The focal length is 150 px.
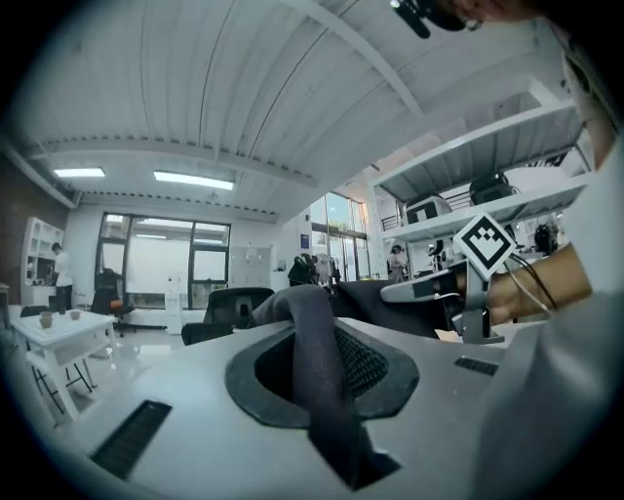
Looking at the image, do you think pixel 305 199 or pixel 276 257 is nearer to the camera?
pixel 305 199

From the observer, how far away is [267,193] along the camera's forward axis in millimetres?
3119

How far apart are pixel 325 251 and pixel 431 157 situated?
4.91m

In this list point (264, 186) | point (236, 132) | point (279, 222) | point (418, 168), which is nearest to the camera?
point (418, 168)

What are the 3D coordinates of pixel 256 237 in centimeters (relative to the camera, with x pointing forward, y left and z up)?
(395.4, 163.1, 31.2)

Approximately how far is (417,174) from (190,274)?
15.146ft

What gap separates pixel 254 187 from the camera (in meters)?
2.84

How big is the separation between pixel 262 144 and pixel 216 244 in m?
2.90

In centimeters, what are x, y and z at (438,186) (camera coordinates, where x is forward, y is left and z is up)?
(107.7, -115.0, 58.8)

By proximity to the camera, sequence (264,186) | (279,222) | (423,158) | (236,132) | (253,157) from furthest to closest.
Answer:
(279,222) > (264,186) > (253,157) > (236,132) > (423,158)

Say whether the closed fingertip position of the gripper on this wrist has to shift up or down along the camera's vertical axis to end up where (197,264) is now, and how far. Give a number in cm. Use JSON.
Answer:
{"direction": "down", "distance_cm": 33.6}

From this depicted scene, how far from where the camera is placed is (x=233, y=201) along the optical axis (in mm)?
3304

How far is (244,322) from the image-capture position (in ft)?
1.65

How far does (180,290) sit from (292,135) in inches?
160.45

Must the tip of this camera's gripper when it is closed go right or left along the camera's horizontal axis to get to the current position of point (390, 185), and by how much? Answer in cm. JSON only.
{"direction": "right", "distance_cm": 64.4}

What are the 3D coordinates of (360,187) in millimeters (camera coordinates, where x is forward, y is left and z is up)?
(6485, -2124, 2873)

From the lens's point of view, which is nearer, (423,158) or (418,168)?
(423,158)

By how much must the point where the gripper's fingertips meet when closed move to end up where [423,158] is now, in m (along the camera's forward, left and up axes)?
(0.643, -0.709, 0.651)

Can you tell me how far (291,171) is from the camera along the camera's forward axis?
2.41 meters

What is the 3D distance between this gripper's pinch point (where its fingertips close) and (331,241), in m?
5.80

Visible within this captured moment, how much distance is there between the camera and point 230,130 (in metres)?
1.44

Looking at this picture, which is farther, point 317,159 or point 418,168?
point 317,159

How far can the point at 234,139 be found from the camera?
62.76 inches

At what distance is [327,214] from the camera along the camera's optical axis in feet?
19.52

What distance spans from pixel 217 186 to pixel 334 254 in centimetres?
466.4

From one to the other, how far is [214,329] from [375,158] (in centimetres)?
238.5

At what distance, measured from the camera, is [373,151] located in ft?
5.75
